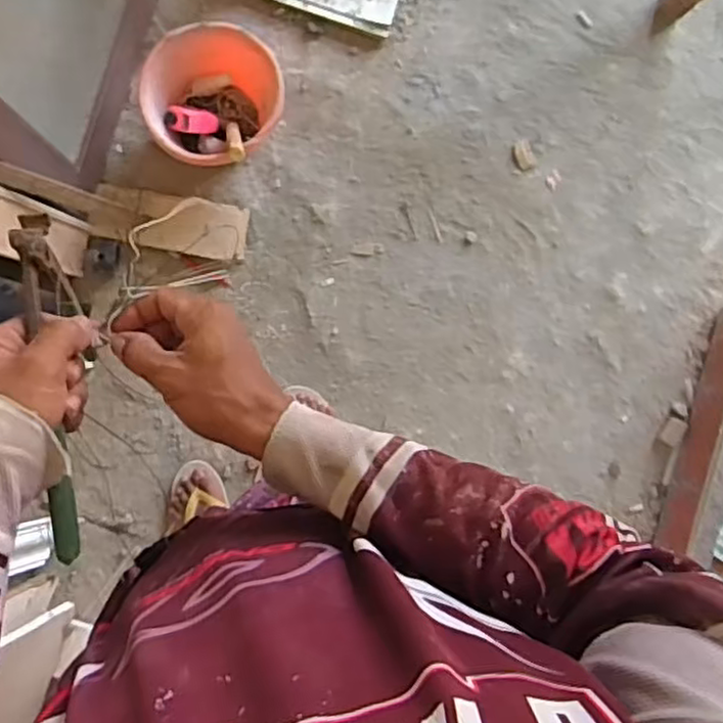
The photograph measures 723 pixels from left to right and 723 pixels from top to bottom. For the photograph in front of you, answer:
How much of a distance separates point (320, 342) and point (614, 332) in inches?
24.16

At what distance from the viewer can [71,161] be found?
47.89 inches

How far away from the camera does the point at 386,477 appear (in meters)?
0.418

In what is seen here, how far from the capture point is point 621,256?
1.476 m

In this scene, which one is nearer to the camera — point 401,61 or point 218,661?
point 218,661

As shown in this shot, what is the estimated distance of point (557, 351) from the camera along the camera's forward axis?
57.04 inches

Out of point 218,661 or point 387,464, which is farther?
point 387,464

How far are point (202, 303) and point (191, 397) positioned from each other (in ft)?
0.202

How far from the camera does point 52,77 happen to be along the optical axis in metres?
1.122

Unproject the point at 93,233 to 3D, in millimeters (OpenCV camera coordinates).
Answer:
(-493, -232, 1273)

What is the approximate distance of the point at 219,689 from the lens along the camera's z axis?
0.931 ft

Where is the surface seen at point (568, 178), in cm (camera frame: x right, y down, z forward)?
(42.5, -37.6, 146.3)

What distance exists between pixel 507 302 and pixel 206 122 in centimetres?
67.8

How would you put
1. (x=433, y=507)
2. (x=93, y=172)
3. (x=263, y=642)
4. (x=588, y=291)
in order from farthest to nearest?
1. (x=588, y=291)
2. (x=93, y=172)
3. (x=433, y=507)
4. (x=263, y=642)

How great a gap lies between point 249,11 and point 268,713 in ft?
4.537

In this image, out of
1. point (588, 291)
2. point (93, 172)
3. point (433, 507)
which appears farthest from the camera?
point (588, 291)

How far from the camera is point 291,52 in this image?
1372 mm

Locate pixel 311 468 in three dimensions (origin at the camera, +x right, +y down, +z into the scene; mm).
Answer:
(-31, 65, 419)

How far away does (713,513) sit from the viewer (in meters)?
1.384

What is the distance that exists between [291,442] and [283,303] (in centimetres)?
97.0

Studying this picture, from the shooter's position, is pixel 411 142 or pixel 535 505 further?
pixel 411 142

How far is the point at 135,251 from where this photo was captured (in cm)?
130.8

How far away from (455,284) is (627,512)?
23.85 inches
